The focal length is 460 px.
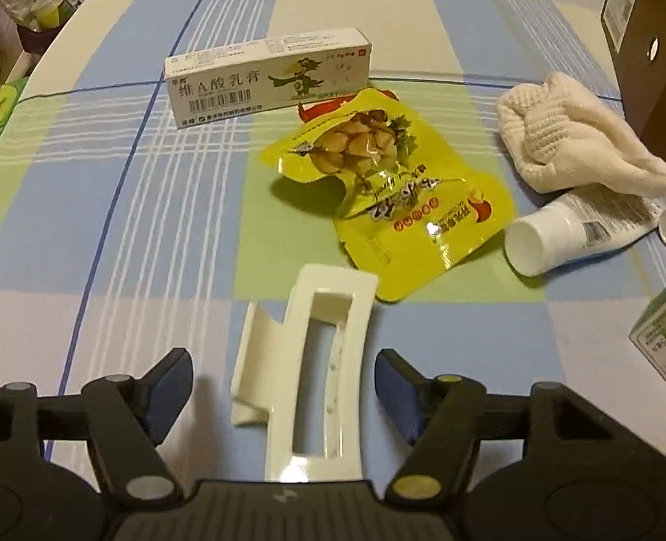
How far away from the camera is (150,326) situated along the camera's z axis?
0.19 meters

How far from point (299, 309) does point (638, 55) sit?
32.5 cm

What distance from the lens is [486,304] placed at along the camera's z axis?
0.20 meters

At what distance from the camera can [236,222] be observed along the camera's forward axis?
225mm

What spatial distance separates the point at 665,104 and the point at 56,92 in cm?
43.9

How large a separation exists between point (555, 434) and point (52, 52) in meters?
0.44

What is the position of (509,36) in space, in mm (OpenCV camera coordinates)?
(159, -199, 339)

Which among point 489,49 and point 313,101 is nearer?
point 313,101

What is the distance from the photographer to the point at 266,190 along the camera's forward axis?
0.24 m

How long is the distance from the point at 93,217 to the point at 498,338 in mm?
214

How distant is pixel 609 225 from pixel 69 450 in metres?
0.28

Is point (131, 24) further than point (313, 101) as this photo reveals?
Yes

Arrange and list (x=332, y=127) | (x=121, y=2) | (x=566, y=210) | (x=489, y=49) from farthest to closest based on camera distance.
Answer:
(x=121, y=2) > (x=489, y=49) > (x=332, y=127) > (x=566, y=210)

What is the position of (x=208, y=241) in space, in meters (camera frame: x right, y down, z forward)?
(-0.061, -0.014, 0.217)

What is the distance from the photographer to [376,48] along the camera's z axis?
316 mm

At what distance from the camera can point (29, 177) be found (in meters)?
0.24

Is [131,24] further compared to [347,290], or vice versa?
[131,24]

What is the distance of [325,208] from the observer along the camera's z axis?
23.1 centimetres

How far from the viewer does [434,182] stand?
0.21m

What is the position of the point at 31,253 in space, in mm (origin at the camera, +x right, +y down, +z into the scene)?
(-162, -8, 208)

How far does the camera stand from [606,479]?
59mm

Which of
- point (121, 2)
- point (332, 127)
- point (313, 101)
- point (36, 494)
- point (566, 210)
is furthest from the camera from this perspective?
point (121, 2)

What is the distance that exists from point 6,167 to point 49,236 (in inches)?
3.42
